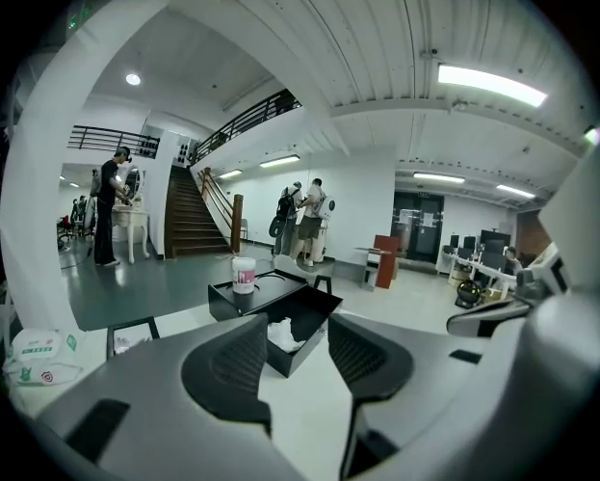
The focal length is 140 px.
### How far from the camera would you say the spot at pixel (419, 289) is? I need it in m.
2.487 meters from the camera.

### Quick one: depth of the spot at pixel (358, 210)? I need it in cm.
That's 297.8 centimeters.

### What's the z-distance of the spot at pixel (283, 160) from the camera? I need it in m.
It's about 3.258 meters away.

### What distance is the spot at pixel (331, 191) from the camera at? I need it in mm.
Maybe 3268 millimeters.

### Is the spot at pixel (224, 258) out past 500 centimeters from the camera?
no

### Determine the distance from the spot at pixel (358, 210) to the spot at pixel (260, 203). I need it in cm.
Around 296.9 centimeters.

